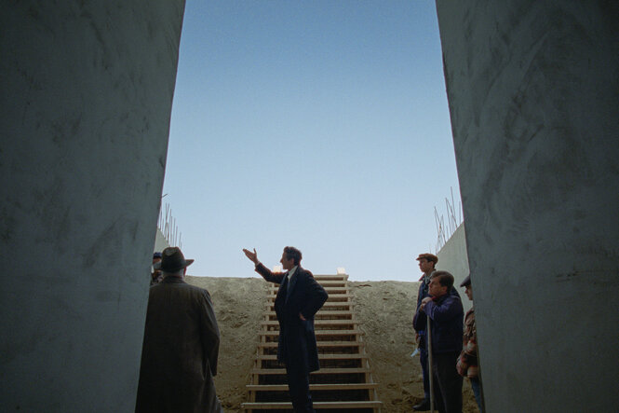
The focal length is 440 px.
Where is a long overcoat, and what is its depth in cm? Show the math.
Pixel: (290, 320)
Opposite edges: (297, 267), (302, 370)
Span in the image = √((302 − 297)² + (370 − 267)²) = 103 px
Real span ≈ 108.9 cm
Depth = focal length × real span / span in the image = 440 × 108.9 / 103 = 465.2 cm
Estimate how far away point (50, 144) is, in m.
1.768
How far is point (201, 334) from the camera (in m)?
3.190
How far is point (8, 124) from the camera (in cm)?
163.0
